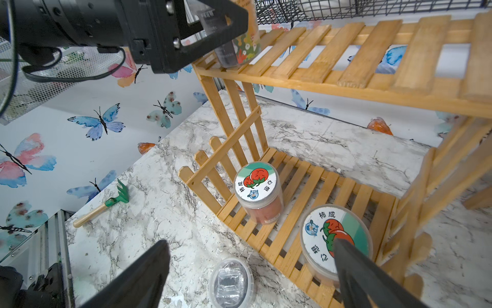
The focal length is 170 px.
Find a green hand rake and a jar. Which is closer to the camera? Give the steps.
Green hand rake: at (122, 197), depth ≈ 49.9 cm
Jar: at (257, 182), depth ≈ 30.1 cm
Compare the depths: 30.1 < 49.9
Closer to the camera: jar
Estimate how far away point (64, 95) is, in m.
0.495
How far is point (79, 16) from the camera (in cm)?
13.6
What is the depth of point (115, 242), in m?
0.434
